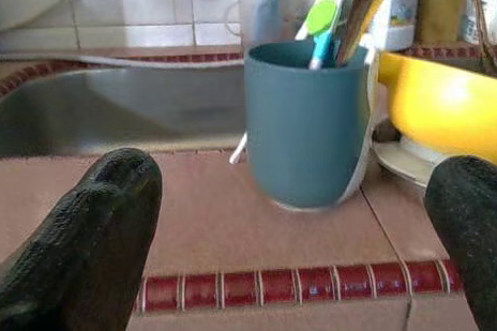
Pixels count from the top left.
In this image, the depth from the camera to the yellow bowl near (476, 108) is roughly nine inches.
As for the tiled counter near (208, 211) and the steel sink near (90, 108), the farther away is the steel sink.
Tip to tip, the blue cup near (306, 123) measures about five inches.
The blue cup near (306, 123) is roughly three inches across.
